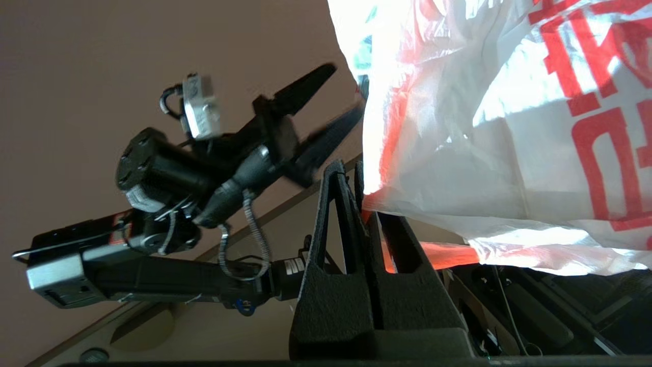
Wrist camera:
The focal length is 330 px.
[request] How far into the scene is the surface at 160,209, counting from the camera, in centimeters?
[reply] 32.9 centimeters
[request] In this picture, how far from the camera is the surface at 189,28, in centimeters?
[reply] 61.3 centimeters
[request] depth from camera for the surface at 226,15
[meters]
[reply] 0.625 meters
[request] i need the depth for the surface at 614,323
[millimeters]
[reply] 410 millimeters
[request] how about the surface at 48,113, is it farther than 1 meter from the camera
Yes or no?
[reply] no
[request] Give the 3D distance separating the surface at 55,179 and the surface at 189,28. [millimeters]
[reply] 412 millimeters
